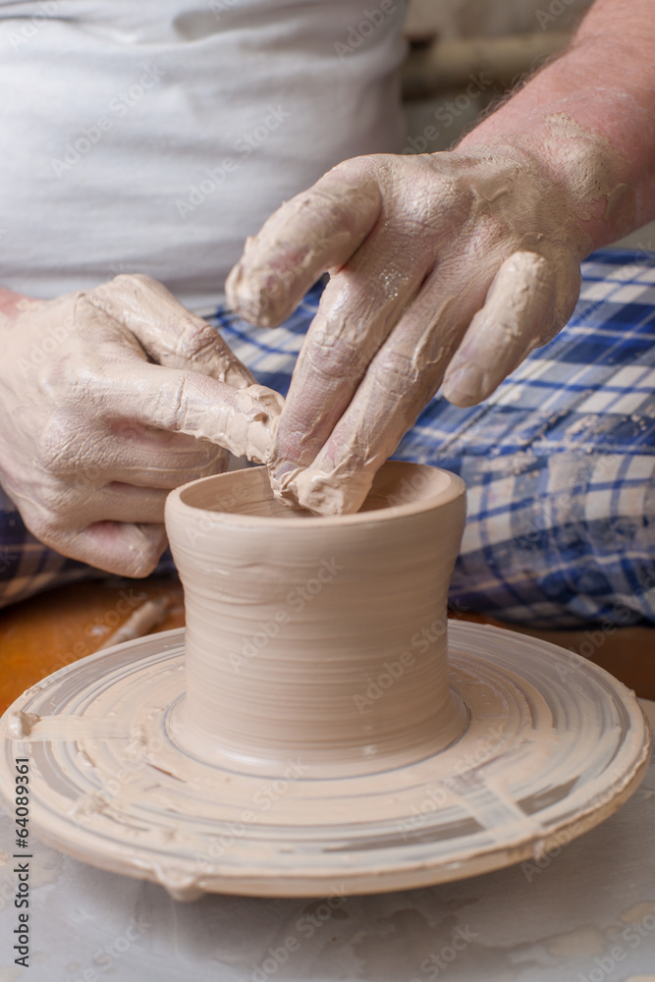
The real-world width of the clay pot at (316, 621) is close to 10.1 cm.
